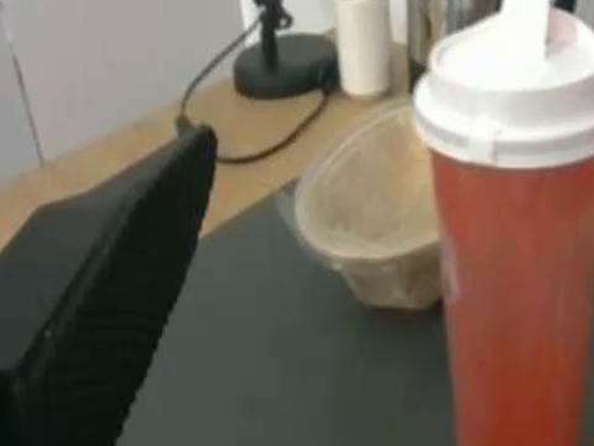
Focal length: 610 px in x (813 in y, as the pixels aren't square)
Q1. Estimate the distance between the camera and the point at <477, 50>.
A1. approximately 10in

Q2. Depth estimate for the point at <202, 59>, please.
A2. approximately 49in

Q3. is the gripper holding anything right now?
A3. No, the black finger in view doesn't appear to be holding anything.

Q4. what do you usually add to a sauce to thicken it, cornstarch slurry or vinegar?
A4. cornstarch slurry

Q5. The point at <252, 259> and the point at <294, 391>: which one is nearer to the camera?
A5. the point at <294, 391>

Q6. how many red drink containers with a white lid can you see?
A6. just one

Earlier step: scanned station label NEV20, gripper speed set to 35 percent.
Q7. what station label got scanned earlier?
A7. NEV20

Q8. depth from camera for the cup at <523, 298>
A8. approximately 9in

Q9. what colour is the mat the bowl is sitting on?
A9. dark grey

